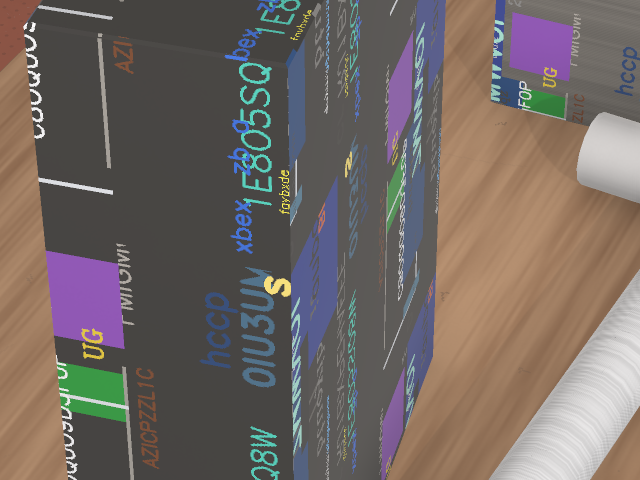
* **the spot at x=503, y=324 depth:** 0.780 m
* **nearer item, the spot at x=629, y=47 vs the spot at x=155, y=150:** the spot at x=155, y=150
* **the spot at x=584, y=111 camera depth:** 0.863 m
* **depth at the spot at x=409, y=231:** 0.688 m
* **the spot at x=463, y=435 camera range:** 0.739 m
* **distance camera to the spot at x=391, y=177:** 0.647 m
